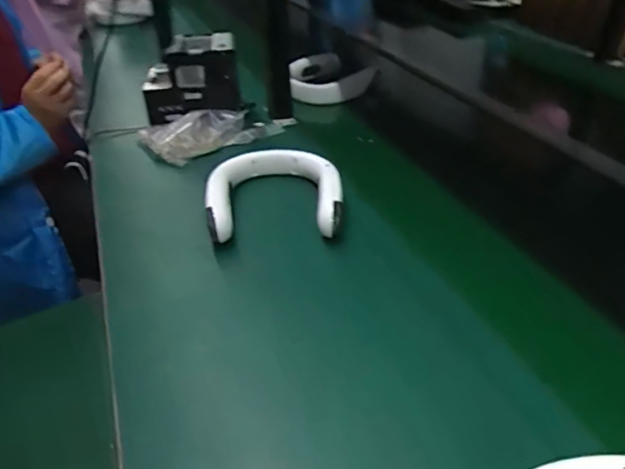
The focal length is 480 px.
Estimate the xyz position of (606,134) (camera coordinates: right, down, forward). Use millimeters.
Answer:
(883, -301, 1456)

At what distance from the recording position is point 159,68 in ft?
3.023

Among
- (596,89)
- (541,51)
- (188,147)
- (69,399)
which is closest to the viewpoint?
(188,147)

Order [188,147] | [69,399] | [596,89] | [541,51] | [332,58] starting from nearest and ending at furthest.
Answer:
[188,147]
[69,399]
[332,58]
[596,89]
[541,51]

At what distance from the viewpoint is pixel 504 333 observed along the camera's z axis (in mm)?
977

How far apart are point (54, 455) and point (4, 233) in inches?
17.47

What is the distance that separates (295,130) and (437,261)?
38.2 cm

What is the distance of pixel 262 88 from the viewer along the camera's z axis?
1053mm

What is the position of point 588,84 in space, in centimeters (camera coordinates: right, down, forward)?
(82.4, -44.7, 144.4)

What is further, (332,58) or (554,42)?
(554,42)

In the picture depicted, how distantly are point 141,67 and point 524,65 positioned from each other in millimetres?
1243

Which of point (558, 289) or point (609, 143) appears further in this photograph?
point (609, 143)

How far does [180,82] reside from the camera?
878 millimetres

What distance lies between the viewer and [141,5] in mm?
1432

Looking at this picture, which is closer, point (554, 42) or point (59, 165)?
point (59, 165)

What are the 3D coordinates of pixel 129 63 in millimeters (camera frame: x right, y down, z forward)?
(-480, -447, 1269)

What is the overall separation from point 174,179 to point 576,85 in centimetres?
129.6

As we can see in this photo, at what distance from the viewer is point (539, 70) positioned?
162.0cm

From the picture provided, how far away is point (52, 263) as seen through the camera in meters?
1.030

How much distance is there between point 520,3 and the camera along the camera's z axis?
162.6 centimetres

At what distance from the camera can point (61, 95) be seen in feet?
2.908

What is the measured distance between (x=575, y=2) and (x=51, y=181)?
1539 millimetres

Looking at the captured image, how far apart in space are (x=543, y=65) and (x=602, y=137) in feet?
1.058
